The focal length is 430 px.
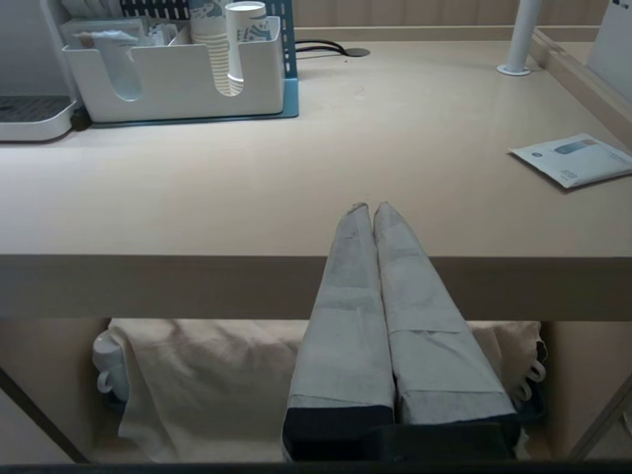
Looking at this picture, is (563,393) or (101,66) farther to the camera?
(563,393)

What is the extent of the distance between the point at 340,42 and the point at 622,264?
2.353 feet

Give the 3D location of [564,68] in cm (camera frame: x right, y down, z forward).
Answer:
(41.0, -27.8, 69.2)

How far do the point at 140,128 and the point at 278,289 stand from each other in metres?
0.353

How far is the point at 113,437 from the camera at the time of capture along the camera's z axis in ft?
2.521

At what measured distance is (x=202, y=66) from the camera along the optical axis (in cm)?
57.8

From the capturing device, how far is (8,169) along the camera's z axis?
54.1 centimetres

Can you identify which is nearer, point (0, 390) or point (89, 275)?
point (89, 275)

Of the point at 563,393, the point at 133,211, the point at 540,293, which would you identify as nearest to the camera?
the point at 540,293

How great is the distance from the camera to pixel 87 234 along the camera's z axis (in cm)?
43.1

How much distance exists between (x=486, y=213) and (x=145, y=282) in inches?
13.62

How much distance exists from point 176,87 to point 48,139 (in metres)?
0.183

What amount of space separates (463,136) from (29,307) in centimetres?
54.7

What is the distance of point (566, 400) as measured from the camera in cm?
66.3

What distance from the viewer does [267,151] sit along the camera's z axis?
0.548 metres

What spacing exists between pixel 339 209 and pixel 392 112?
25.0 centimetres

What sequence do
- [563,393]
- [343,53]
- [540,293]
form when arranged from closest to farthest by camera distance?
[540,293], [563,393], [343,53]

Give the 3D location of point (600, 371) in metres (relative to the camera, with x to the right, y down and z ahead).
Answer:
(0.394, 0.187, 0.574)

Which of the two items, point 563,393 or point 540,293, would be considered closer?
point 540,293

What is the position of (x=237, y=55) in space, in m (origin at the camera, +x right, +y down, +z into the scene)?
(-0.103, -0.241, 0.579)

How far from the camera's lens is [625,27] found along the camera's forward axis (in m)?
0.588

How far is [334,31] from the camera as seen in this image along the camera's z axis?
90.3 cm

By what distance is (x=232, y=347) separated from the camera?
715 millimetres
